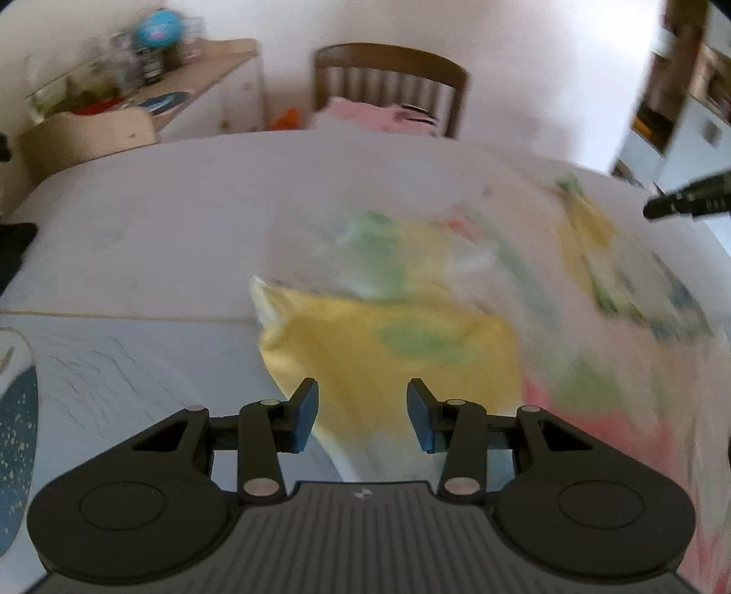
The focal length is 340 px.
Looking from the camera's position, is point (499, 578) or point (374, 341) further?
point (374, 341)

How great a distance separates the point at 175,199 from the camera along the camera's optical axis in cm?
31.4

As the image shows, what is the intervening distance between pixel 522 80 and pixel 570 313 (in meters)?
0.965

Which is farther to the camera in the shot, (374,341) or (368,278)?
(368,278)

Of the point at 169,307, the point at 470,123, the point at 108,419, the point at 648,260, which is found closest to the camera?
the point at 108,419

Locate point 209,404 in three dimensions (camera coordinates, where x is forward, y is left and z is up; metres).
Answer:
(0.186, 0.092, -0.060)

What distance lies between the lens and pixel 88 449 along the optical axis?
0.157 m

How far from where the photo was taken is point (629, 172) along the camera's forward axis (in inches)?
77.99

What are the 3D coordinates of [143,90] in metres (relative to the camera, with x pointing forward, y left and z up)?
(0.569, 0.520, 0.511)

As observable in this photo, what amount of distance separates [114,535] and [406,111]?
0.944 m

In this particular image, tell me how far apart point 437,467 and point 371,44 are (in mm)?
987

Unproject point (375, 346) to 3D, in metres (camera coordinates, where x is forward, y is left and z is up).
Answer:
(0.208, -0.008, -0.025)

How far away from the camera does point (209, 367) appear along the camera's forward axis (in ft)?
0.662

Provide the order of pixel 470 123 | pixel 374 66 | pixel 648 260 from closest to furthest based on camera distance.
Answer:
pixel 648 260 < pixel 374 66 < pixel 470 123

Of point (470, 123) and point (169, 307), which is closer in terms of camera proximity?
point (169, 307)

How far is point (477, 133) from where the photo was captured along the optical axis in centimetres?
97.3

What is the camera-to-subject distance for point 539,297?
0.244 meters

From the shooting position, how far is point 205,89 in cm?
52.3

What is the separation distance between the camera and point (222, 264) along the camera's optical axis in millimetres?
256

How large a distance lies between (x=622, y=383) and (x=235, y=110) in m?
0.882

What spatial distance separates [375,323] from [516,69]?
40.57 inches

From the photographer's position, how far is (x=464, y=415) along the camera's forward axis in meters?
0.093

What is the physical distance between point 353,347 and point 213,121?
2.067 ft
